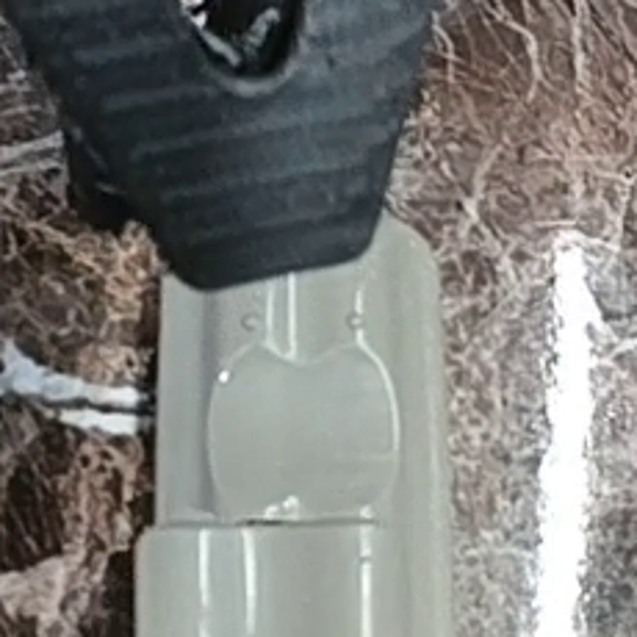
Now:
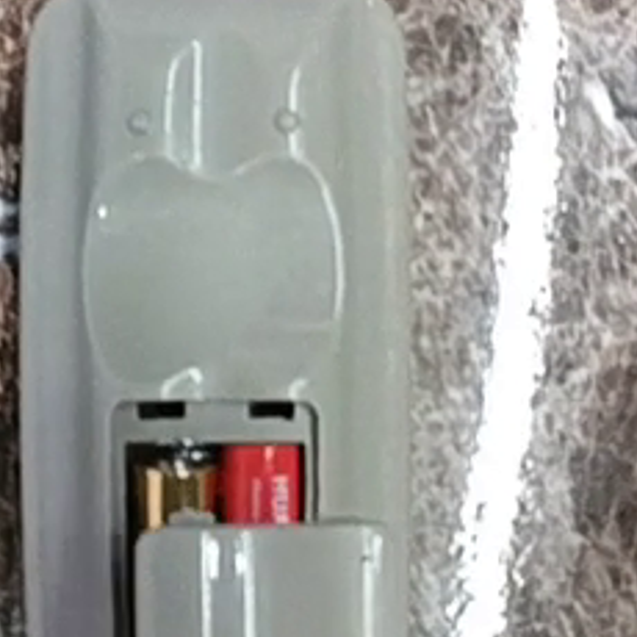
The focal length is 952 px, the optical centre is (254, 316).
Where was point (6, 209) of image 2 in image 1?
[140, 396]
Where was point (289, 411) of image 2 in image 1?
hidden
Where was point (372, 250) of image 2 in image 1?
[419, 414]
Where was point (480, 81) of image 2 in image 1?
[497, 299]
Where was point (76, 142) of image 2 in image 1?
[202, 338]
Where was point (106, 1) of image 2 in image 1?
hidden
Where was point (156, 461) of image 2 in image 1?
hidden
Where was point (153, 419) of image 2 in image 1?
hidden
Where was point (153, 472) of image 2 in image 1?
hidden
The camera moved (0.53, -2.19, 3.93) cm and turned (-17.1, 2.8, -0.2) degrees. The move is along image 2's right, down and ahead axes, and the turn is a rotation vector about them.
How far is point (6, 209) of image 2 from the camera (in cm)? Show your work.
Match in image 1: (140, 396)
Lens distortion: small
With the camera's turn undone = (140, 396) rotated by (17.1, -2.8, 0.2) degrees = (90, 107)
Shift in y = 107 - 209 = -102 px
Pixels from centre = 107 - 316 = -209 px
Depth = (focal length × move down - pixels from centre × move ahead) / shift = (952 × (-2.19) - (-209) × 3.93) / (-102) = (-2084.88 - (-821.37)) / (-102) = -1263.51 / (-102) = 12.4 cm
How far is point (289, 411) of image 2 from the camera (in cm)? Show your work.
Match in image 1: hidden, so can't triangulate
Depth by eye ≈ 11.1 cm
